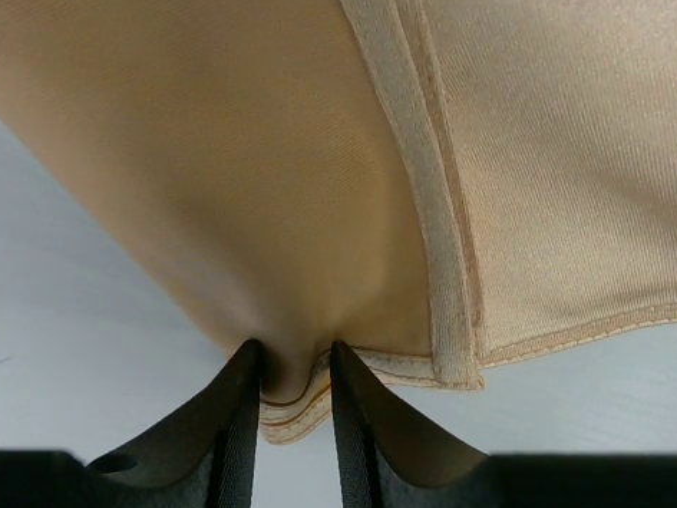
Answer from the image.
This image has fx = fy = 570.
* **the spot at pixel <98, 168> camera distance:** 11.9 cm
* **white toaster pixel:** white toaster not found
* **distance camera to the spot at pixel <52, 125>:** 11.4 cm
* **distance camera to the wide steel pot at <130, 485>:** no wide steel pot in this image
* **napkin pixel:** <205, 127>
